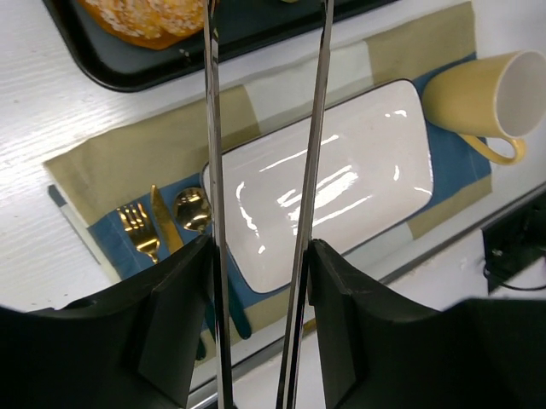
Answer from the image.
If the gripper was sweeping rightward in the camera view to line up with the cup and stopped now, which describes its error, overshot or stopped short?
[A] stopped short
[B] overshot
[A] stopped short

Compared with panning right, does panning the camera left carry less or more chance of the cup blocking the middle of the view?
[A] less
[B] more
[A] less

